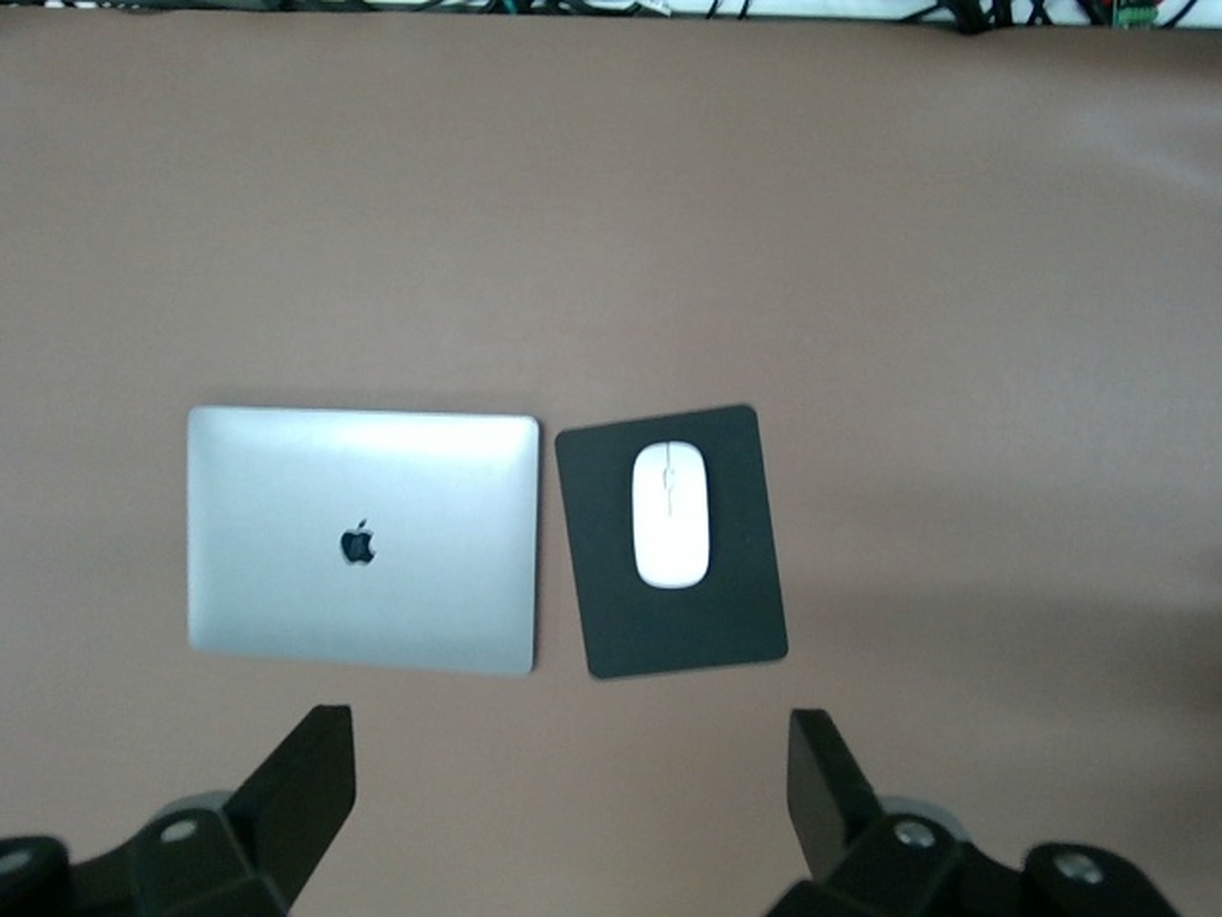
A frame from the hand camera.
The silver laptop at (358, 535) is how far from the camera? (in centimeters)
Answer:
approx. 61.4 centimeters
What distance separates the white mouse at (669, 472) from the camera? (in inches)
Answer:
approx. 22.6 inches
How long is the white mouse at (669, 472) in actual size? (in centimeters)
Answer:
approx. 11.4 centimeters
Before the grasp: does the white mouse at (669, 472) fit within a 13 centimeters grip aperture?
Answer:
yes
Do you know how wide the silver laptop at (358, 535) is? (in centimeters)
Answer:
approx. 21.1 centimeters
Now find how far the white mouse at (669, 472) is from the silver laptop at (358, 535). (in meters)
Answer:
approx. 0.264 meters
